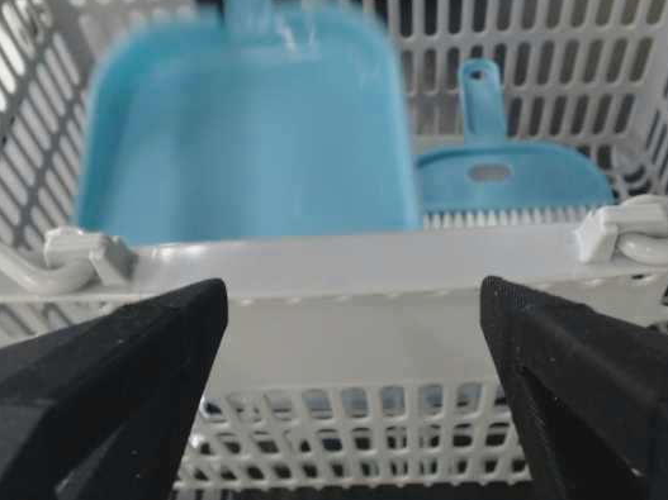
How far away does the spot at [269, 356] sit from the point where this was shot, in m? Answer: 0.294 m
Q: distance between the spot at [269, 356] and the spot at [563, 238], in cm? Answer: 11.4 cm
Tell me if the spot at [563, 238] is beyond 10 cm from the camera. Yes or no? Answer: yes
